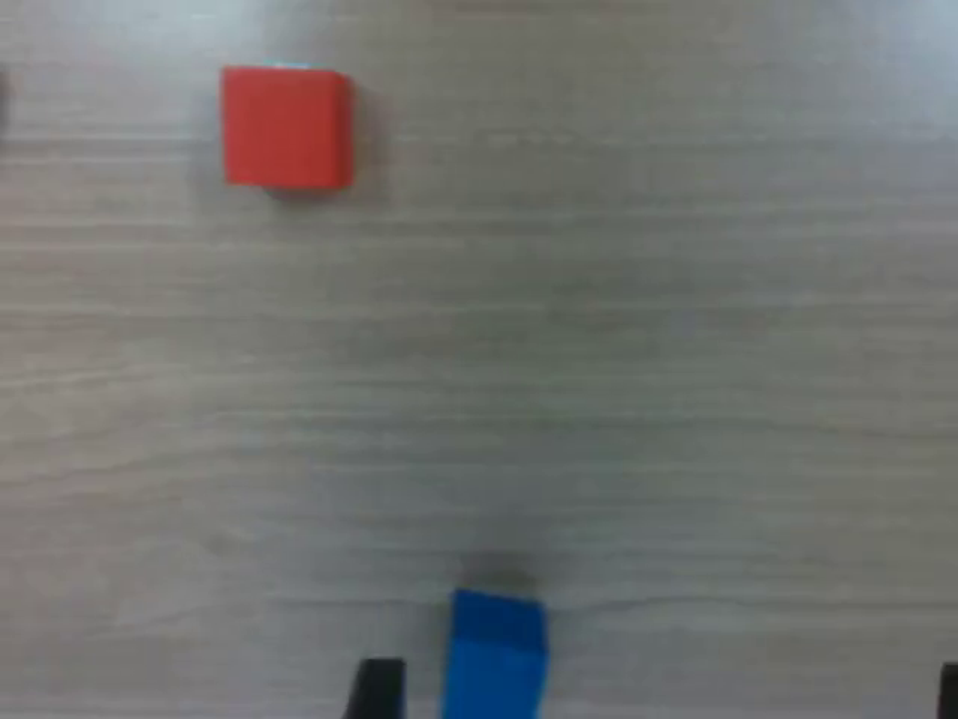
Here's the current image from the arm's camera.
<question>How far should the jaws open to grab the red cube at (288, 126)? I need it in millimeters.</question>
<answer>roughly 32 mm</answer>
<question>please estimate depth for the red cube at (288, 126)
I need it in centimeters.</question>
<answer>roughly 20.5 cm</answer>
